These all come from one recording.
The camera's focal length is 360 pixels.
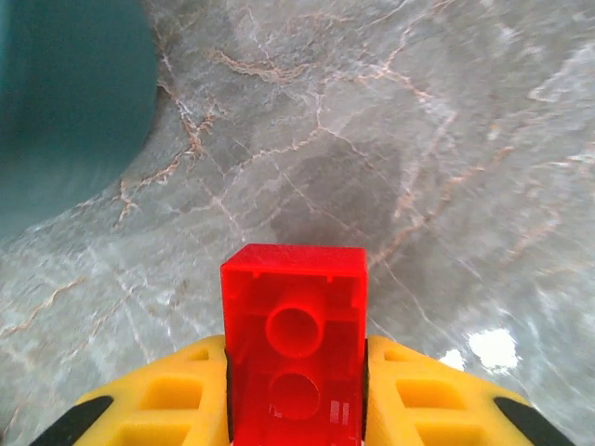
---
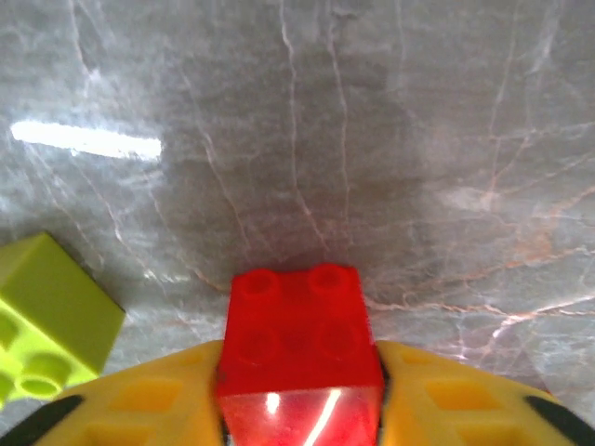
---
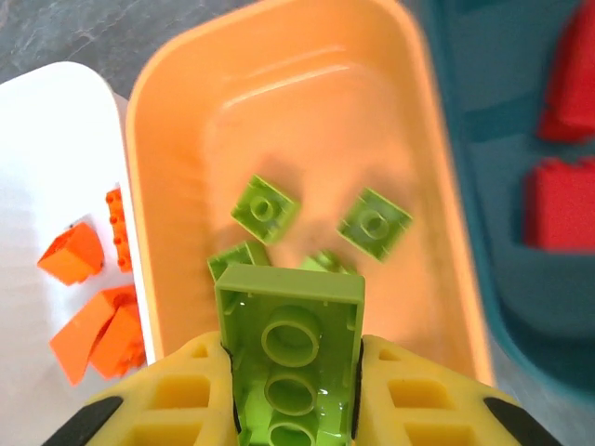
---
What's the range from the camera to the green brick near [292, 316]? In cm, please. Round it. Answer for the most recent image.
Looks like 7 cm.
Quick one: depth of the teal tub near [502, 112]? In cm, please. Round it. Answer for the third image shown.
Approximately 21 cm.
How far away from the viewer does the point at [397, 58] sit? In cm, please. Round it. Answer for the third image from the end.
About 10 cm from the camera.
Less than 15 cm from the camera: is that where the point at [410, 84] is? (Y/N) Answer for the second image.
Y
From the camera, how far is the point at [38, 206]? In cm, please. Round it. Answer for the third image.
Estimated at 30 cm.
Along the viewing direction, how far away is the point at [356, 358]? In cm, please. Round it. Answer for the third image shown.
Around 8 cm.
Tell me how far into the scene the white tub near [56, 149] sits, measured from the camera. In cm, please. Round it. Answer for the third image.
About 30 cm.
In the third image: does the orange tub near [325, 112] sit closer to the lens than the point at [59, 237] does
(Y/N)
Y
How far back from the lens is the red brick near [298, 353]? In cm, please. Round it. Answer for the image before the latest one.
The camera is 7 cm from the red brick near [298, 353].
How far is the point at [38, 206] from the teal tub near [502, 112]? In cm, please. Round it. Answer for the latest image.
35 cm
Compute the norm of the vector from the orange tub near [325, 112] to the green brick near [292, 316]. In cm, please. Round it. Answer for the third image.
The distance is about 19 cm.
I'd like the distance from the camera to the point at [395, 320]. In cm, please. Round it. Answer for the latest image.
Close to 22 cm.
